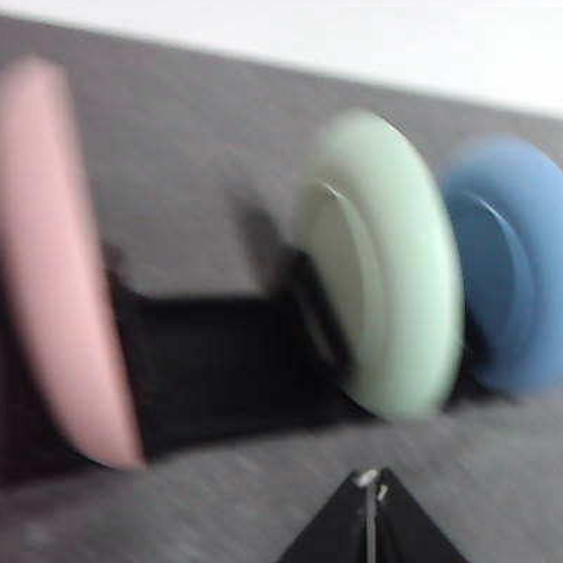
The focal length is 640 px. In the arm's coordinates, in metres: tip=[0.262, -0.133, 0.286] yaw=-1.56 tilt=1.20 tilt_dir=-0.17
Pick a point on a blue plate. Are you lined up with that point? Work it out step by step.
Blue plate: at (528, 244)
Where the gripper would land if it went straight down: below the image
Gap right in the image ~ 0.128 m
Gap up in the image ~ 0.234 m
Image right, in the arm's axes = (cos(yaw), sin(yaw)) = (cos(-1.56), sin(-1.56)) = (0.011, -1.000)
Image up, in the arm's axes = (-sin(yaw), cos(yaw)) = (1.000, 0.011)
Move = gap right * image right + gap up * image up = 0.128 * (0.011, -1.000) + 0.234 * (1.000, 0.011) = (0.235, -0.125) m
Target = tip + move = (0.262, -0.133) + (0.235, -0.125) = (0.497, -0.258) m
Distance to move = sqrt(0.235**2 + (-0.125)**2) = 0.266 m
Lined up (within 0.02 m)? 0.266 >= 0.02, so no
